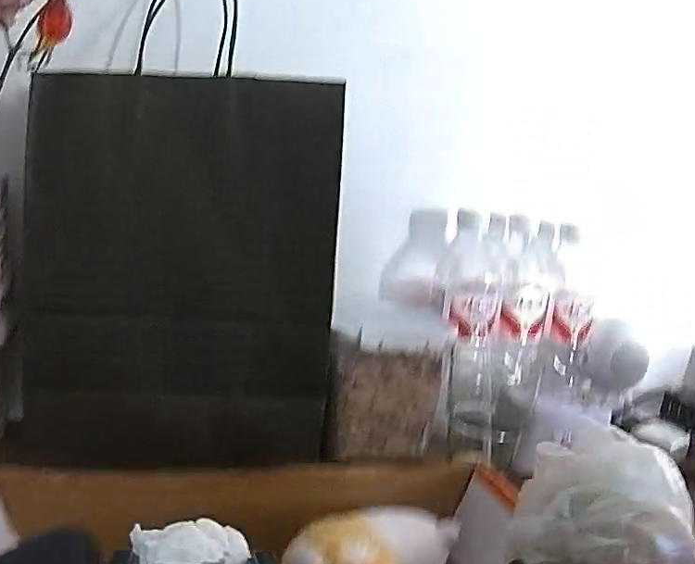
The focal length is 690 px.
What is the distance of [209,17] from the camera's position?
24.28 inches

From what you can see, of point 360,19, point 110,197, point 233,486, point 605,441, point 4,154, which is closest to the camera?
point 605,441

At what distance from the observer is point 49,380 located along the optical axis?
0.530 m

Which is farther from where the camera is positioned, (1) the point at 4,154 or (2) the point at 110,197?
(1) the point at 4,154

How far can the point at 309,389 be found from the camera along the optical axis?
1.906 feet

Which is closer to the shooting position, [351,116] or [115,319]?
[115,319]

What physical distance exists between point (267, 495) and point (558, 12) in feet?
1.939

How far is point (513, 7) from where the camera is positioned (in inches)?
27.05

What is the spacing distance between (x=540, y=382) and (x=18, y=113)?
1.886 ft

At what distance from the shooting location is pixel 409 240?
2.321 ft

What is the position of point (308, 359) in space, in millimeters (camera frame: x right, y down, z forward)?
(-33, 65, 576)

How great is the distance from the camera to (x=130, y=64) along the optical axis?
60.4 cm

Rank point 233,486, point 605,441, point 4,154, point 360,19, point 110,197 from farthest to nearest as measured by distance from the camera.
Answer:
point 360,19 > point 4,154 > point 110,197 > point 233,486 > point 605,441

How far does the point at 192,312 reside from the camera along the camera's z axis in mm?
552

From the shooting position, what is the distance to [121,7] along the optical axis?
0.591m

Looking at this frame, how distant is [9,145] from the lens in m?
0.578

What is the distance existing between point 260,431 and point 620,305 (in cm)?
46.7

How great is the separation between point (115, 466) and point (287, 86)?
34.9 centimetres

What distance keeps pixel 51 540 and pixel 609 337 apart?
0.625 m

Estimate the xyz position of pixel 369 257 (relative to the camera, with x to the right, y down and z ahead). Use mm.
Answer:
(22, -25, 701)

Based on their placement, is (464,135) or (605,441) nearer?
(605,441)

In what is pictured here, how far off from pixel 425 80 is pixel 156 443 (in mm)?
436

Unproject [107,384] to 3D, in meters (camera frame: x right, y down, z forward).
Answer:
(-0.197, 0.083, 0.543)
